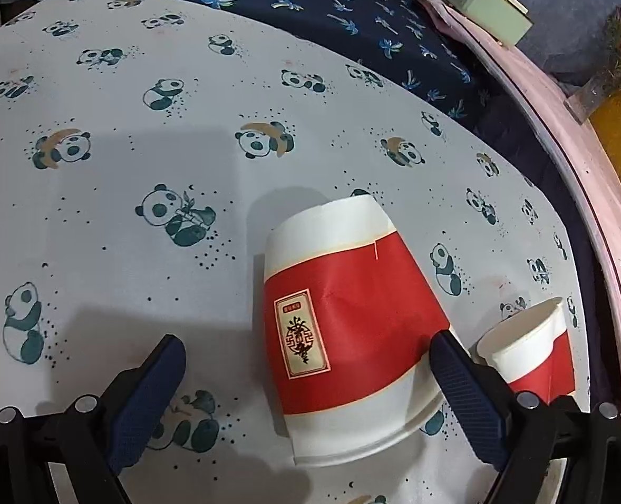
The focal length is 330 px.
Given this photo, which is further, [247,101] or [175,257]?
[247,101]

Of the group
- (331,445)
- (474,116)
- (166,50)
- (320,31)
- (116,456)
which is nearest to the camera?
(116,456)

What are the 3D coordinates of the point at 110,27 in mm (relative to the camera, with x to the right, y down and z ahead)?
(-164, -184, 180)

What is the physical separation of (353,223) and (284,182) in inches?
2.72

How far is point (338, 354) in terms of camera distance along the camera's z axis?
0.315ft

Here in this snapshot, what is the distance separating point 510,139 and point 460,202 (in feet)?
1.652

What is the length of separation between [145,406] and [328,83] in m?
0.240

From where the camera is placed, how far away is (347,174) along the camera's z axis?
189 millimetres

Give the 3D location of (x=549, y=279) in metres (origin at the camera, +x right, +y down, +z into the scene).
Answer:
(0.219, 0.027, 0.239)

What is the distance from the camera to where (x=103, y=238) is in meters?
0.119

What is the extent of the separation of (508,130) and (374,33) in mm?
366

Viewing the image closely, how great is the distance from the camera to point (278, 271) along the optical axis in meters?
0.110

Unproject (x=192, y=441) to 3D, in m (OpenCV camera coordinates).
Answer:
(-0.043, 0.070, 0.099)

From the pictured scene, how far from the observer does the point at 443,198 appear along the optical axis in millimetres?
215

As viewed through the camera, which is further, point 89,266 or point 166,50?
point 166,50

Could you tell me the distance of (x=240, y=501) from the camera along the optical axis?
95mm

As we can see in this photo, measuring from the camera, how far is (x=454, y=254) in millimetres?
195

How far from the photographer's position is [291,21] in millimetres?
338

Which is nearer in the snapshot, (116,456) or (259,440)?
(116,456)

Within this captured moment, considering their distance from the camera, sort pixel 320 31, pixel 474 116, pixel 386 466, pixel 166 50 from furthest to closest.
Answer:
pixel 474 116 > pixel 320 31 > pixel 166 50 > pixel 386 466

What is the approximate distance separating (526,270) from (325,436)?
0.223 m

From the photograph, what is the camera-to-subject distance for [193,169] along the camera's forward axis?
15.1cm

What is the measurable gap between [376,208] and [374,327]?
45 mm
